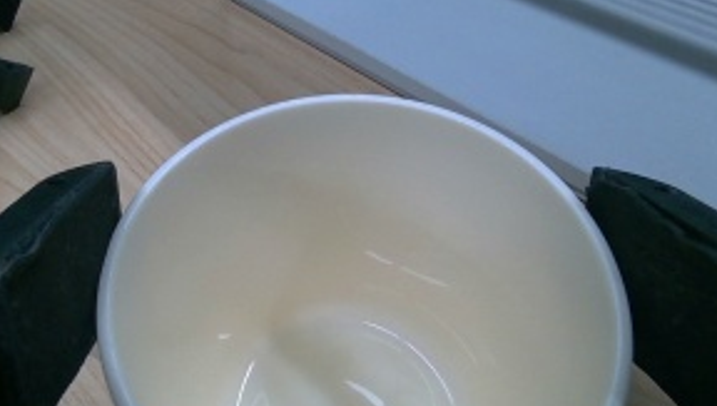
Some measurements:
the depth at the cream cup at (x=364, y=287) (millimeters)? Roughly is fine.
130 mm
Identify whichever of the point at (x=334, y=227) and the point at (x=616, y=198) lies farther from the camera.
the point at (x=334, y=227)
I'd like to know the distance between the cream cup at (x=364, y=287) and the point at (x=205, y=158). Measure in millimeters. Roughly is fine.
52 mm
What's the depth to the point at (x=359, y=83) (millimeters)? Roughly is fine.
252 mm
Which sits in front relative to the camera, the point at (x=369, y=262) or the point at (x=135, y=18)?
the point at (x=369, y=262)
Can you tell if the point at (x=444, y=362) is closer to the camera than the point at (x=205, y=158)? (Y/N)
N
